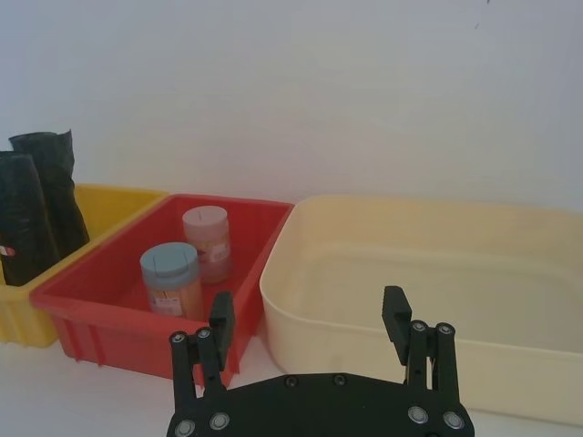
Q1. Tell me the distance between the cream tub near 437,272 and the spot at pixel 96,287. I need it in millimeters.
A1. Straight line: 357 millimeters.

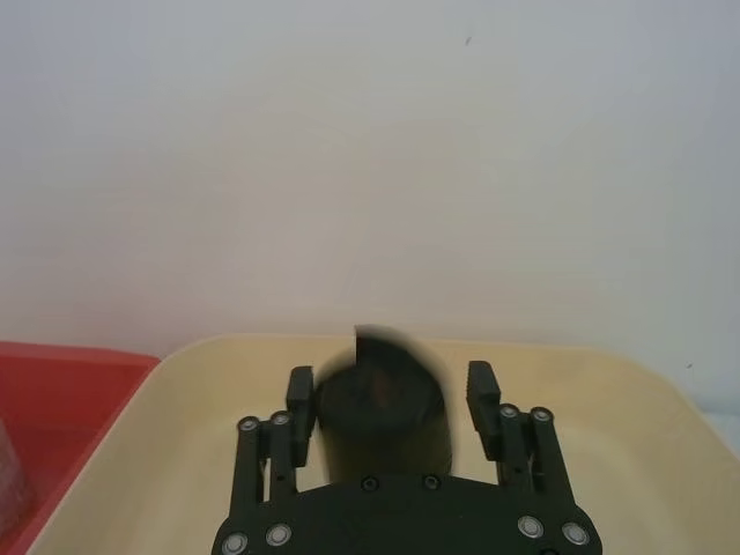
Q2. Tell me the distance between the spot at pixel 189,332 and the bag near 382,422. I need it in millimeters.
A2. Straight line: 261 millimeters.

